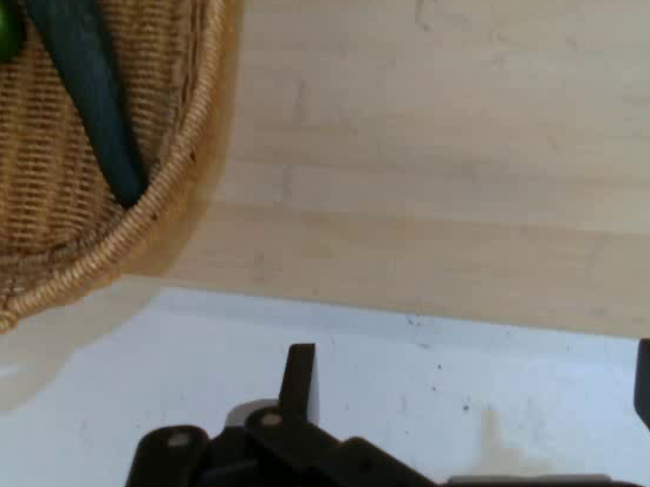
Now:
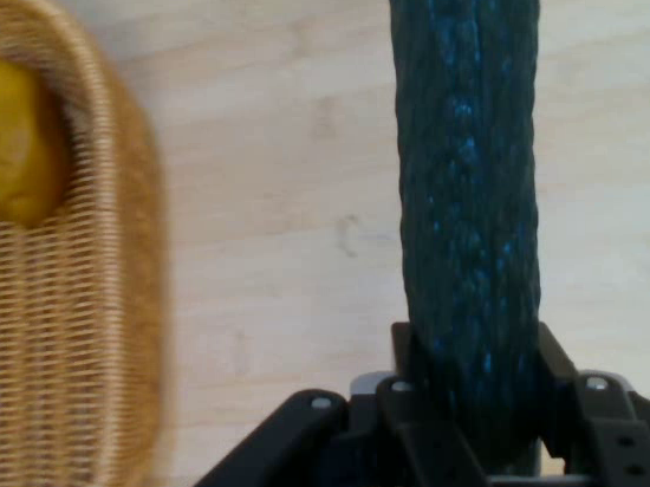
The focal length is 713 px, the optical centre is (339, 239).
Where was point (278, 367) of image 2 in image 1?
[335, 117]
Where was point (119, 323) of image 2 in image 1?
[223, 5]
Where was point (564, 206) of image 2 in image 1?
[630, 11]
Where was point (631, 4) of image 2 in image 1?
out of view
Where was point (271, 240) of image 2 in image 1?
[348, 5]
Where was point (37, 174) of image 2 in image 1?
out of view
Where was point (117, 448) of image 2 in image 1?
[204, 112]
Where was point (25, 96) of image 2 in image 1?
out of view
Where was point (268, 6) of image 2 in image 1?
out of view
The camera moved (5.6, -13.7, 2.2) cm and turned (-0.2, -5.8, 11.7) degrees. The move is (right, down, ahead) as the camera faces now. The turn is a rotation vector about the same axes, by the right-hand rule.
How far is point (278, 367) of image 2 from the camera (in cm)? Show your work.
Same point in image 1: (335, 117)
Lens distortion: small
With the camera's turn undone = (335, 117) rotated by (0.2, 5.8, -11.7) degrees = (382, 110)
Parallax in y = 110 − 367 = -257 px
Pixels from centre = 110 − 239 = -129 px
Depth = (focal length × move down − pixels from centre × move ahead) ÷ parallax = (713 × (-13.7) − (-129) × 2.2) ÷ (-257) = (-9768.1 − (-283.8)) ÷ (-257) = -9484.3 ÷ (-257) = 36.9 cm
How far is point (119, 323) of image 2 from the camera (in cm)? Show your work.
Same point in image 1: (223, 5)
Lens distortion: small
With the camera's turn undone = (223, 5) rotated by (0.2, 5.8, -11.7) degrees = (251, 26)
Parallax in y = 26 − 323 = -297 px
Pixels from centre = 26 − 239 = -213 px
Depth = (focal length × move down − pixels from centre × move ahead) ÷ parallax = (713 × (-13.7) − (-213) × 2.2) ÷ (-297) = (-9768.1 − (-468.6)) ÷ (-297) = -9299.5 ÷ (-297) = 31.3 cm
